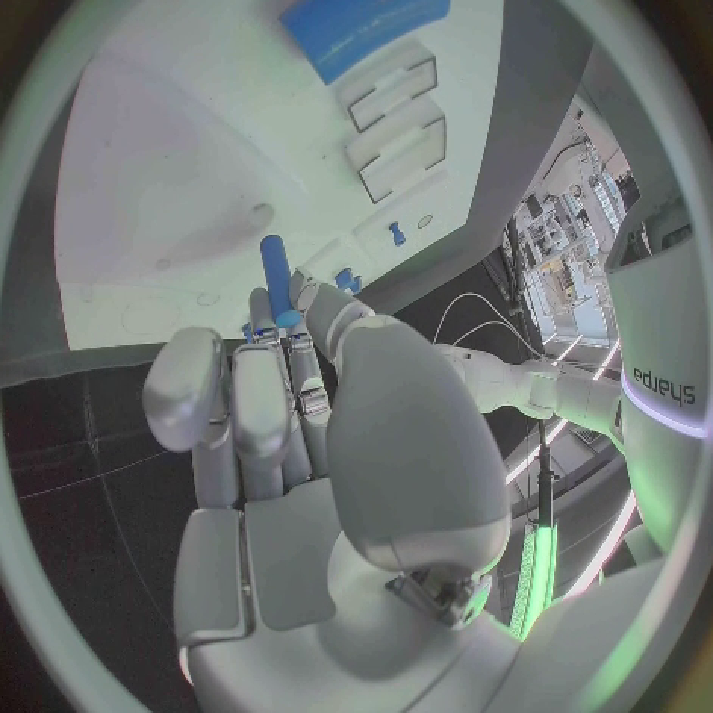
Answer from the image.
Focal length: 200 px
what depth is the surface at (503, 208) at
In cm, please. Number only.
28.8

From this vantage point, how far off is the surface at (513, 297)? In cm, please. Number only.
61.3

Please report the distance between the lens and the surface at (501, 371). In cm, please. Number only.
35.9

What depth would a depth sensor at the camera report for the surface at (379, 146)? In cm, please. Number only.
10.2

